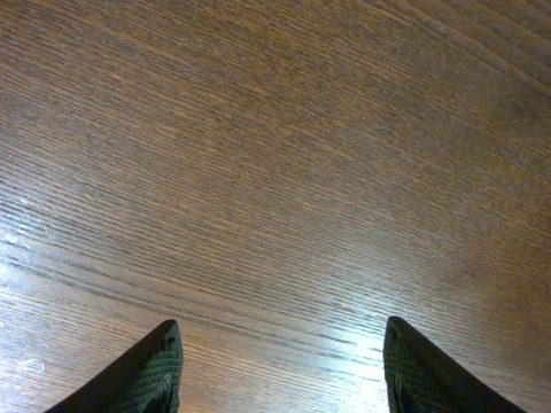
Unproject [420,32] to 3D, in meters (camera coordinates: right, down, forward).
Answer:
(0.057, -0.068, 0.143)

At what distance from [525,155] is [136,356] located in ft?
0.565

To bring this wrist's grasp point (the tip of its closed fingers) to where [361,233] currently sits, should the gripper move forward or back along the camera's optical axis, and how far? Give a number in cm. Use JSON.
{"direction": "forward", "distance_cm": 7.9}

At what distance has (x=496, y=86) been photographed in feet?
0.494

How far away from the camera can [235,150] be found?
0.521 feet

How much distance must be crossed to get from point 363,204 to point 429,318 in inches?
3.01

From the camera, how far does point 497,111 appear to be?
0.154m

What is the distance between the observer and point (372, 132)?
157 millimetres

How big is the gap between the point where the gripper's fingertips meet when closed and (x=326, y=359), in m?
0.120

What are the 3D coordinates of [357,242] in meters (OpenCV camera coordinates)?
(0.039, 0.017, 0.176)

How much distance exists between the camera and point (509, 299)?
0.190 m

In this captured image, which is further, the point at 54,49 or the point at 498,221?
the point at 498,221

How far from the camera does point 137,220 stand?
170 millimetres

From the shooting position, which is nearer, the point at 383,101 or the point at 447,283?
the point at 383,101

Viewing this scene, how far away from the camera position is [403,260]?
0.590 feet

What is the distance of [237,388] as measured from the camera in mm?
208

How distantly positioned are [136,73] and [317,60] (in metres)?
0.071

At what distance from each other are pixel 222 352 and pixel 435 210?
13.1 cm

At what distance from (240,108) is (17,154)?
95 millimetres

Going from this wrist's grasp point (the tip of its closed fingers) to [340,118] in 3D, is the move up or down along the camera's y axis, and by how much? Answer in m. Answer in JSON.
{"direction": "up", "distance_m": 0.070}

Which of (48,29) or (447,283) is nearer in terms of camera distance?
(48,29)

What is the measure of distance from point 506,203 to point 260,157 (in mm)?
117

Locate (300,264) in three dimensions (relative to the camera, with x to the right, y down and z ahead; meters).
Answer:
(0.012, 0.028, 0.179)

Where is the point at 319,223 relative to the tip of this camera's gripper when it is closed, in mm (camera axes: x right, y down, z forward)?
(19, -26, 76)

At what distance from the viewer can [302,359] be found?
0.201 meters
